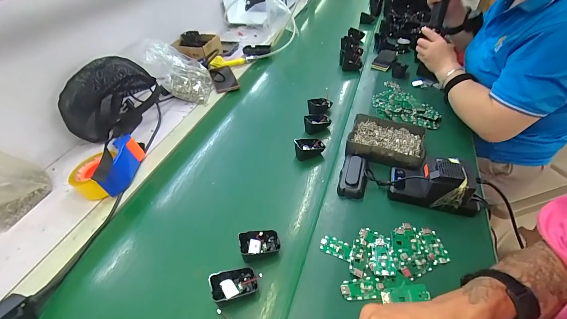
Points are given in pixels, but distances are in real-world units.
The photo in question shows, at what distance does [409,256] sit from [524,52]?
1.561 feet

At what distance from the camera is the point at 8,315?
0.402 m

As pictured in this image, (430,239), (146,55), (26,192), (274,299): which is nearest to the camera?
(274,299)

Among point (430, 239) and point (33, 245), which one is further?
point (33, 245)

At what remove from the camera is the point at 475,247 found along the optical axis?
0.468 metres

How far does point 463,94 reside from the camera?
670 millimetres

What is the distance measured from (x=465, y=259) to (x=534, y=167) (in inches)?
18.32

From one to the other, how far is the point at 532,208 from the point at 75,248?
115.5cm

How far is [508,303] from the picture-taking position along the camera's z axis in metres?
0.283

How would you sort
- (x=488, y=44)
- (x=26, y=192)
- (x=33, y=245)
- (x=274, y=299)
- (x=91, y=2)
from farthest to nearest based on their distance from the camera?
(x=91, y=2)
(x=488, y=44)
(x=26, y=192)
(x=33, y=245)
(x=274, y=299)

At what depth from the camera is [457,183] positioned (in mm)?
485

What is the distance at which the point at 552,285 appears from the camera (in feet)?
1.015

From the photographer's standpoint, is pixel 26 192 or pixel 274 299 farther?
pixel 26 192

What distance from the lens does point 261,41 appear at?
3.971 ft

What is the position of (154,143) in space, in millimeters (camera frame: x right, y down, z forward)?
(-336, -42, 733)

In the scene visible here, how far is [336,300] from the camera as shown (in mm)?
417

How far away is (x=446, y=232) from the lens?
19.57 inches

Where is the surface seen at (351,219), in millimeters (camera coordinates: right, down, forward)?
(125, 111, 522)

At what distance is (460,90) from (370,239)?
0.453 metres

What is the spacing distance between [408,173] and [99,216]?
63.2 centimetres

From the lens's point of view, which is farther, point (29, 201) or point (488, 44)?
point (488, 44)

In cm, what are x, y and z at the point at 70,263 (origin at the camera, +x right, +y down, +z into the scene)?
(-38.0, 18.6, 50.2)

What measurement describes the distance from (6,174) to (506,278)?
861 mm
